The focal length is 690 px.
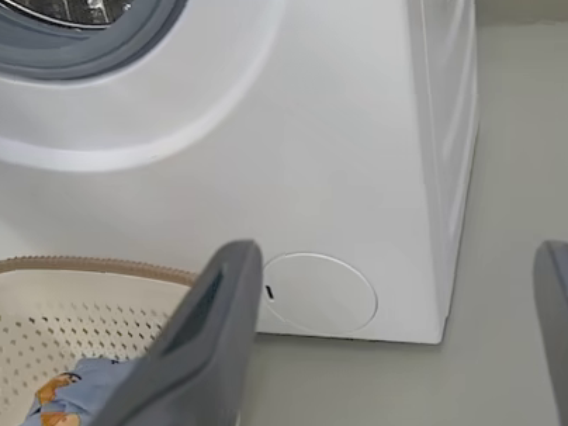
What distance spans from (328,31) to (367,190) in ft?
0.426

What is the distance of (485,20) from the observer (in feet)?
3.760

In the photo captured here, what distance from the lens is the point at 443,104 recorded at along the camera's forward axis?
566 millimetres

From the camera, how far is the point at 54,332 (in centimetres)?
69.0

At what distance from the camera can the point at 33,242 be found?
0.679 m

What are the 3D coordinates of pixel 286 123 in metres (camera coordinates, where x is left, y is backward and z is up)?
(-0.001, -0.504, 0.064)

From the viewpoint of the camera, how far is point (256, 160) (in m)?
0.535

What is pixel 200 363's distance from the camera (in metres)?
0.081

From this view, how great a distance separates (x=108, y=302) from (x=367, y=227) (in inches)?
9.86

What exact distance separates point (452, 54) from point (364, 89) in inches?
7.33

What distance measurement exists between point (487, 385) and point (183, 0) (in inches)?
15.45

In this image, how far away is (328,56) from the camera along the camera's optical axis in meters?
0.458

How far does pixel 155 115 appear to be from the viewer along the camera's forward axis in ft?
1.834

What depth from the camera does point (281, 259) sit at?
1.954 ft

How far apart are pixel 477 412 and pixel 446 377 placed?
0.144 ft

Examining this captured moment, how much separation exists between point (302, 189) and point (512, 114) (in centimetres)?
49.4

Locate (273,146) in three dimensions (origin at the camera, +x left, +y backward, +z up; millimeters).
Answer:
(8, -523, 49)

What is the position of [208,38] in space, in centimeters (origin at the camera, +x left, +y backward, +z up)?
(5.4, -49.9, 12.3)
